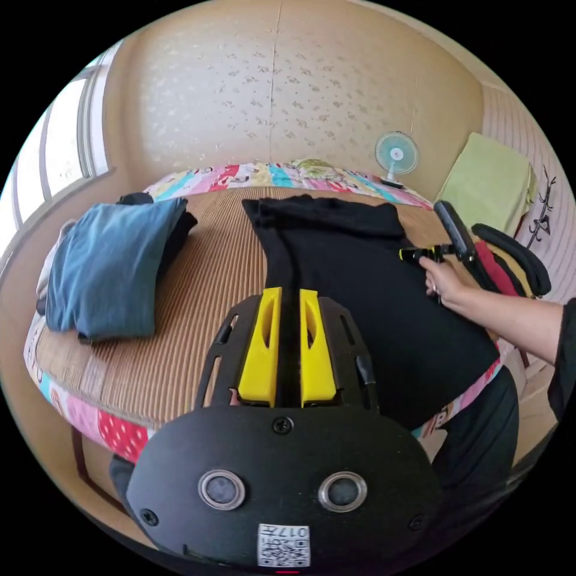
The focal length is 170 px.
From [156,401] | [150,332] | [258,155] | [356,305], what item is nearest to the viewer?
[156,401]

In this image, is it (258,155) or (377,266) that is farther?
(258,155)

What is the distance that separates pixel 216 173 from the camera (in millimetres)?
1082

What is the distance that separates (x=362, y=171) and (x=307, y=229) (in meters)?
1.600

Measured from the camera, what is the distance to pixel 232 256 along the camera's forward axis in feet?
1.179

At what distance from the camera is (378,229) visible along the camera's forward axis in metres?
0.453

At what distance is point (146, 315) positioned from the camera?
0.662 ft

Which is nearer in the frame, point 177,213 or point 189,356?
point 189,356

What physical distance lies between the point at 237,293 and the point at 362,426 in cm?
27.8

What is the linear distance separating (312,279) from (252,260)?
0.138 m

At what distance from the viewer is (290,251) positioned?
1.220 feet

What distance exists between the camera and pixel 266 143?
3.829 feet

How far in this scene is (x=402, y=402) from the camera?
0.580ft

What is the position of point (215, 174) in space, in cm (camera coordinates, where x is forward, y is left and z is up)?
(103.5, 58.3, 91.8)

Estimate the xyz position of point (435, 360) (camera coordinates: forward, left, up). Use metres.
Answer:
(0.213, -0.251, -0.115)

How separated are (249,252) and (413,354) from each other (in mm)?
385

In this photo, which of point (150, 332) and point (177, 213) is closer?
point (150, 332)

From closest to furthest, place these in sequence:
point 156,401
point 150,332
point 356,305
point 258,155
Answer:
point 156,401
point 150,332
point 356,305
point 258,155

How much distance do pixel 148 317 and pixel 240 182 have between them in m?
0.923

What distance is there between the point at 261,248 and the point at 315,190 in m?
0.633

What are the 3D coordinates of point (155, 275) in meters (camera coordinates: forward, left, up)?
(0.243, 0.240, 0.033)

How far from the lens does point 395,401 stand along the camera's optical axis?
180 millimetres

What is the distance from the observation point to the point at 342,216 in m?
0.495
